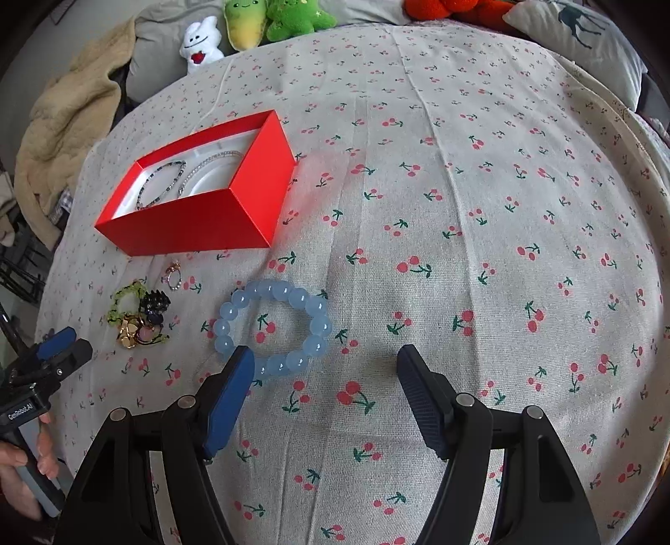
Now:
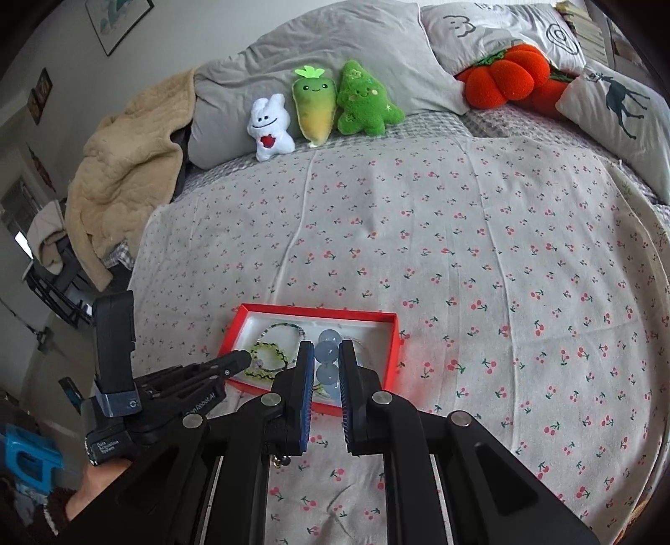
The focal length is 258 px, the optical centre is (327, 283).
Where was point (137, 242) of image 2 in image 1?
[76, 181]
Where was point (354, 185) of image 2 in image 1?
[269, 64]
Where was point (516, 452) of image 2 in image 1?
[480, 277]
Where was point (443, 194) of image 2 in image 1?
[360, 58]
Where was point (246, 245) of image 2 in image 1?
[162, 136]
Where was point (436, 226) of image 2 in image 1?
[349, 79]
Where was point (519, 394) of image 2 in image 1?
[461, 198]
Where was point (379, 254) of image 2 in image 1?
[281, 100]
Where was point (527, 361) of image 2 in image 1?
[466, 167]
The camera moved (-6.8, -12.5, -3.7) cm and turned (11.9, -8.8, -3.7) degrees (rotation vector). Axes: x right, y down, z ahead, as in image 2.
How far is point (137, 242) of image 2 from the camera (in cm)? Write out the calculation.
Same point in image 1: (76, 181)
Lens distortion: too large to triangulate
Estimated depth ≈ 72.2 cm
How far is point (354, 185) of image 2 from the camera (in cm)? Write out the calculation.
Same point in image 1: (269, 64)
Lens distortion: too large to triangulate
Estimated depth ≈ 41.4 cm
